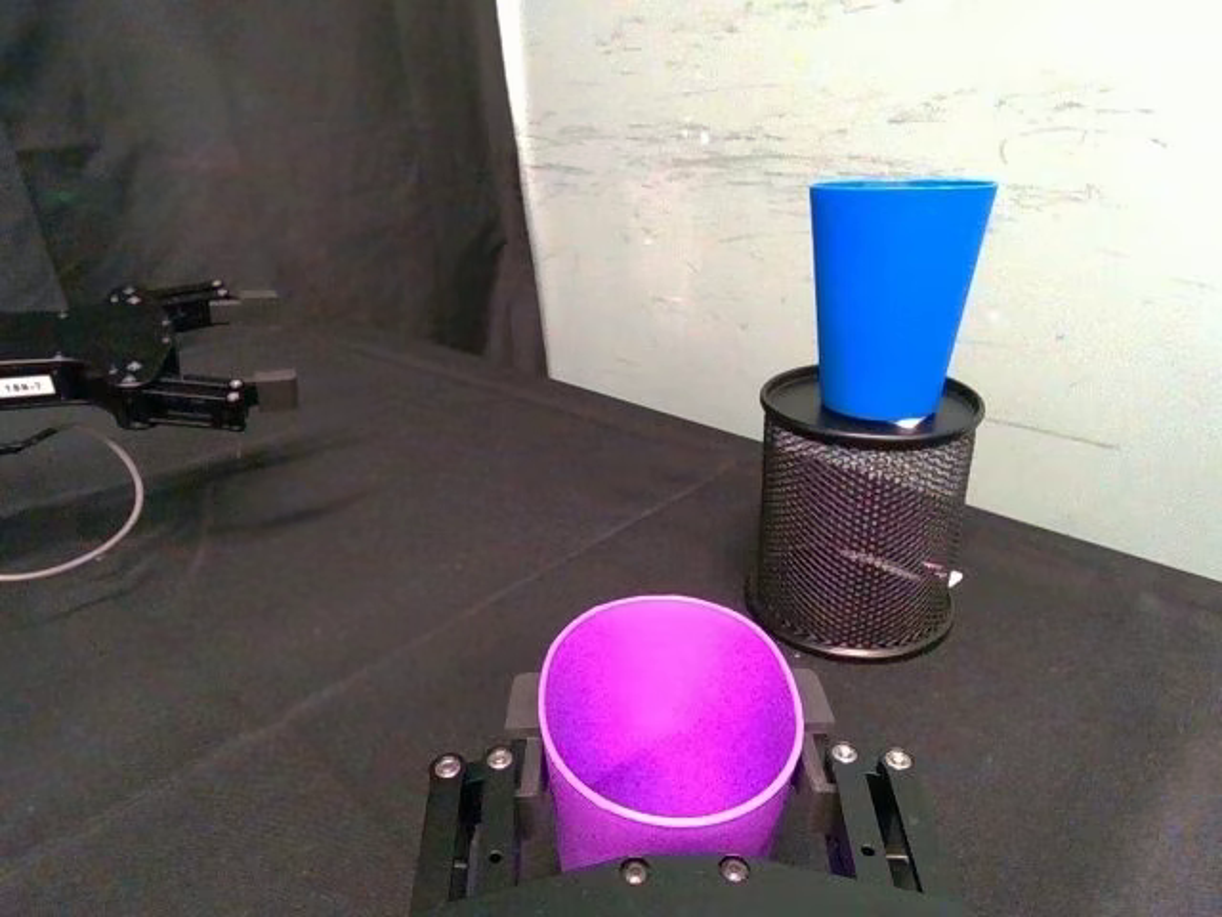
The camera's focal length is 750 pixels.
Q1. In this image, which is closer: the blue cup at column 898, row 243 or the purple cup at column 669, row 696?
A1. Going with the purple cup.

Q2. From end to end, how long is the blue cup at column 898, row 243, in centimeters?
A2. Looks like 8.6 cm.

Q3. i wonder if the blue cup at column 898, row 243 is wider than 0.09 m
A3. Nope.

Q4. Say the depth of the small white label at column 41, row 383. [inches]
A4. Roughly 13.2 in.

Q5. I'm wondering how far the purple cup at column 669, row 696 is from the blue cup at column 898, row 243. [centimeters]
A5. Around 16.8 cm, point to point.

